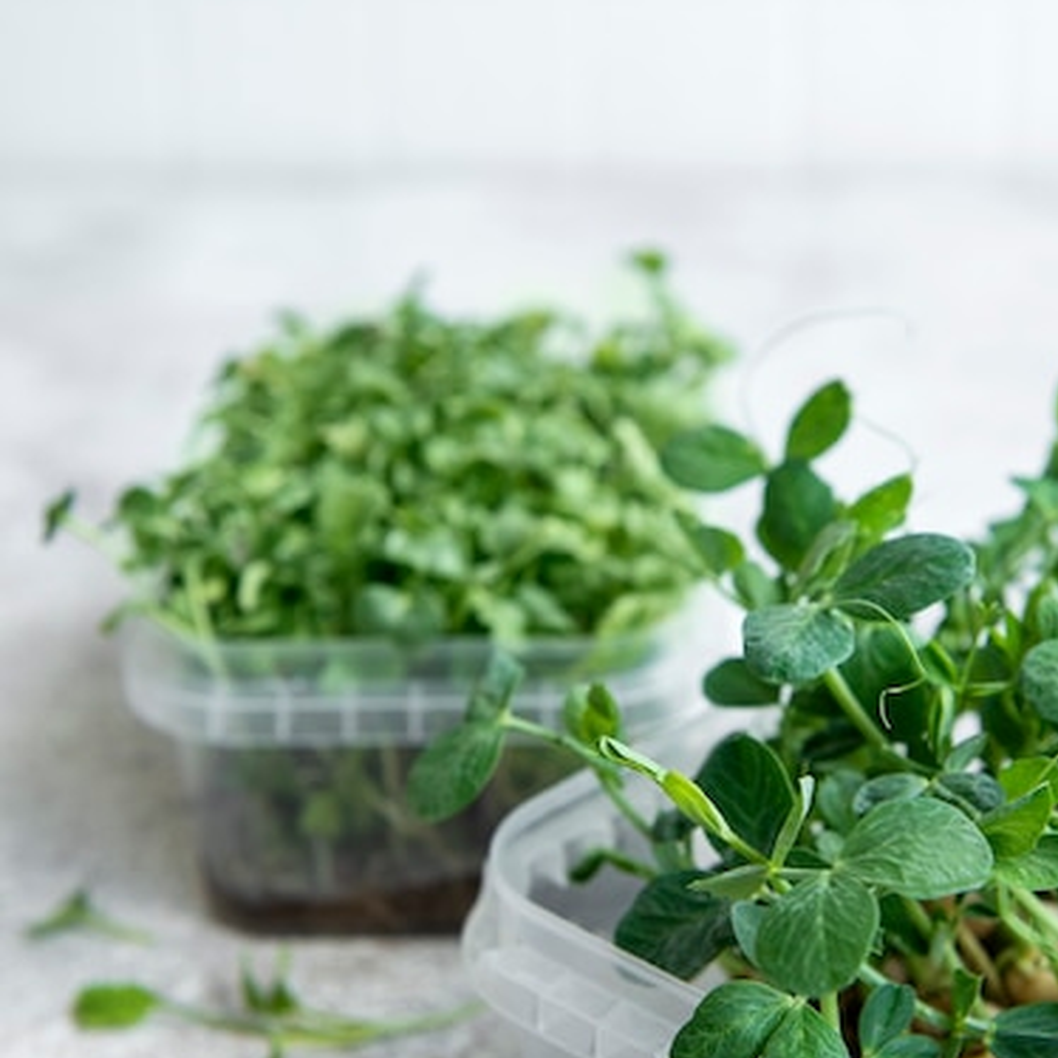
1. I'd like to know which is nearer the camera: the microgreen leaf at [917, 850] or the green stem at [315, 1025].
the microgreen leaf
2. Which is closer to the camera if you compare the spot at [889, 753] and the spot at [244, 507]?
the spot at [889, 753]
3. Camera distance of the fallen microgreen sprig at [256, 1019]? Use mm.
roughly 642 mm
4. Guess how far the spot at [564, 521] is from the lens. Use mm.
roughly 660 mm
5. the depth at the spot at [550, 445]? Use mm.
roughly 680 mm
